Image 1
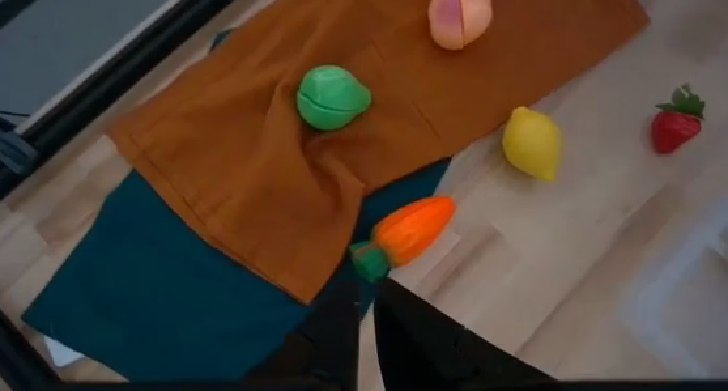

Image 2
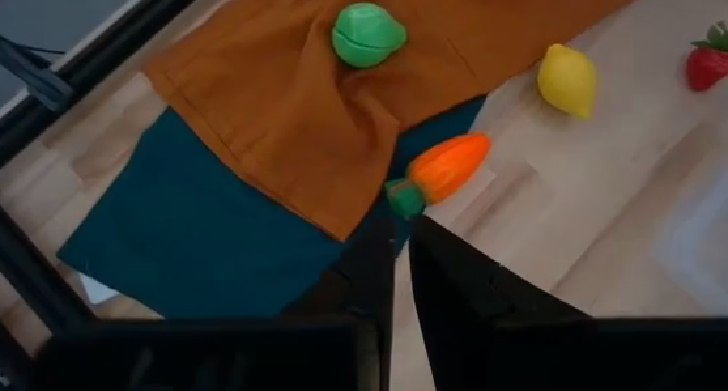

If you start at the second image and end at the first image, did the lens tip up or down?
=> up
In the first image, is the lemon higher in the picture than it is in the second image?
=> no
